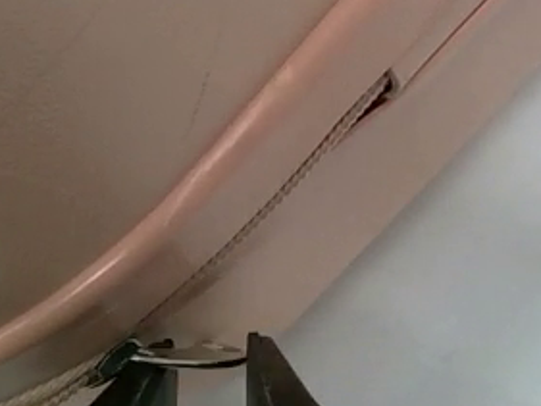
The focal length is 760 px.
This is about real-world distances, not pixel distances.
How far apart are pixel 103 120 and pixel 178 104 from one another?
1.1cm

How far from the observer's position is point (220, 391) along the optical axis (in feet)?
0.738

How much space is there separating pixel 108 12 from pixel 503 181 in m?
0.169

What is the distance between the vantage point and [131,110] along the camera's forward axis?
102mm

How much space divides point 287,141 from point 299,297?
0.225 feet

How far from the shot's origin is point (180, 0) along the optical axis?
97mm

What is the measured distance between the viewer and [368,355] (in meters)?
0.220

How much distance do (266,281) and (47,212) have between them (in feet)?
0.214

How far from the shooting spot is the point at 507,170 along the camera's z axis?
237mm

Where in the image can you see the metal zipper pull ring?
(197, 355)

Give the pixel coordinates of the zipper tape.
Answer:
(255, 226)

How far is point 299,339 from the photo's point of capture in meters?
0.227

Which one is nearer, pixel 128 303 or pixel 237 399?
pixel 128 303

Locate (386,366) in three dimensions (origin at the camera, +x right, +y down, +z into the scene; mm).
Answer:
(33, 47, 217)

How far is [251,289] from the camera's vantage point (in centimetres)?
15.7

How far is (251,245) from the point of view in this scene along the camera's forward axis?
0.143 meters

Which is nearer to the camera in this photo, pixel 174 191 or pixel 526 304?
pixel 174 191

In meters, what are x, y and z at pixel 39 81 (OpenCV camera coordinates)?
(-0.028, -0.015, 0.092)
